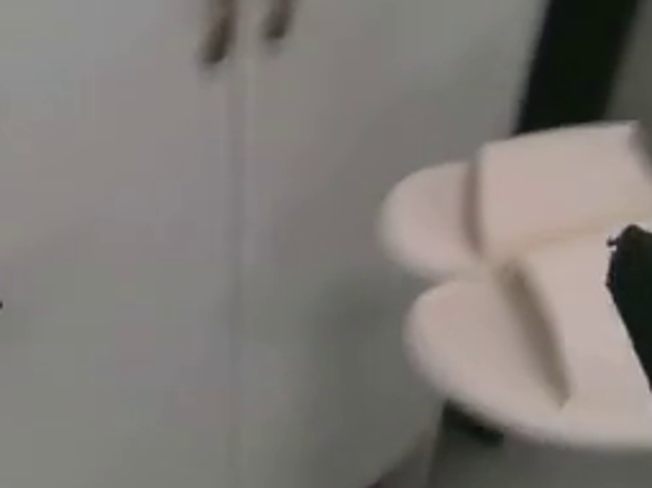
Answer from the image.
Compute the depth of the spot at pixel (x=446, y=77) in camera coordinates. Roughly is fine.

I'd say 51 centimetres.

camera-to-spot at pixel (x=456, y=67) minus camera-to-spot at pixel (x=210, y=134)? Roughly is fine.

The spot at pixel (x=456, y=67) sits 13 centimetres further back.

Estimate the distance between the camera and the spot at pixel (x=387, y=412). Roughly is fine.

Looks like 67 centimetres.

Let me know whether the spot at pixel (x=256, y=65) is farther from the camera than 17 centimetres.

yes

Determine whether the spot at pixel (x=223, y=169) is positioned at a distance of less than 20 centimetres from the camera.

no

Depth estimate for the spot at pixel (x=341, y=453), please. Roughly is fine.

It's roughly 65 centimetres from the lens.

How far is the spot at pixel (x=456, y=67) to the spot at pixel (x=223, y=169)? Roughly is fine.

The distance is about 18 centimetres.

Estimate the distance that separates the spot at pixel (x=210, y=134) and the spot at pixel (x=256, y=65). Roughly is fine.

I'd say 4 centimetres.

